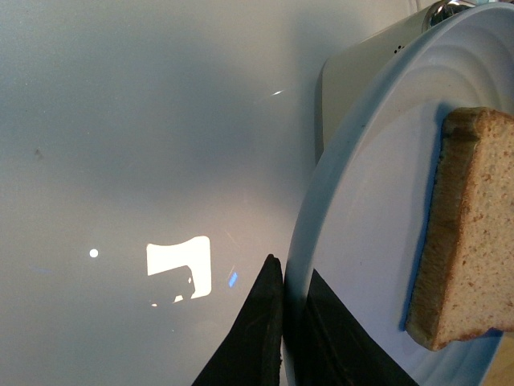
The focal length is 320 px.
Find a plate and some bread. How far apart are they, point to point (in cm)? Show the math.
Plate: pixel (359, 231), depth ≈ 12.6 cm
Bread: pixel (463, 293), depth ≈ 15.4 cm
Gap in the image plane ≈ 6.8 cm
Depth gap = 15.4 - 12.6 = 2.8 cm
Total distance = √(gap in the image plane² + depth gap²) = √(6.8² + 2.8²) = 7.4 cm
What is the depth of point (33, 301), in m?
0.30
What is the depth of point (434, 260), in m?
0.15
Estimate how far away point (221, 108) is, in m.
0.39
